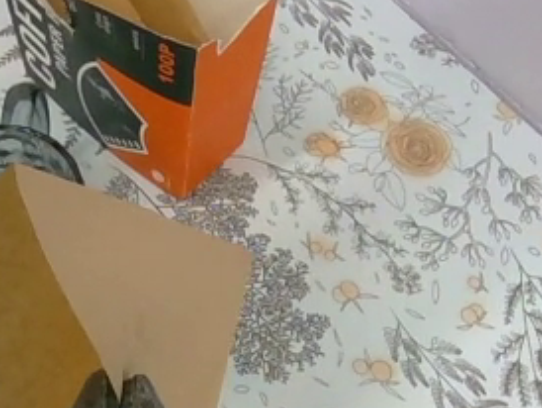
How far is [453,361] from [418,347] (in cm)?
2.0

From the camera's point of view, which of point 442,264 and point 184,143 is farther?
point 442,264

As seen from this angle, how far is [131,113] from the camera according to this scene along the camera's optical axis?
0.399 m

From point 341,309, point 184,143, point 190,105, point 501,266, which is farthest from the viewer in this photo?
point 501,266

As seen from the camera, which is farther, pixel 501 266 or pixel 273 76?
pixel 273 76

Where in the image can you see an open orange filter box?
[137,22]

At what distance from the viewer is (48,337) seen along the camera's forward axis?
0.141 metres

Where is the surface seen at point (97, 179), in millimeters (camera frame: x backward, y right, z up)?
(-447, -101, 15)

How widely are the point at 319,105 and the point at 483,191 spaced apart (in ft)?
0.353

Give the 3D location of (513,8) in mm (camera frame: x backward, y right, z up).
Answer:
(-485, 133, 108)

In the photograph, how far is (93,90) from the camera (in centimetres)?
40.7

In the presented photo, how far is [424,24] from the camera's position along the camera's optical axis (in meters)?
0.538

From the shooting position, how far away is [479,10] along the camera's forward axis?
0.501 meters

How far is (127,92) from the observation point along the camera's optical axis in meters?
0.384

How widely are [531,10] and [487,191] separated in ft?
0.330

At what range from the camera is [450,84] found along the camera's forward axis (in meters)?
0.516

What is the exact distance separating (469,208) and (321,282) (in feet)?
0.330

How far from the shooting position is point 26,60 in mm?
452
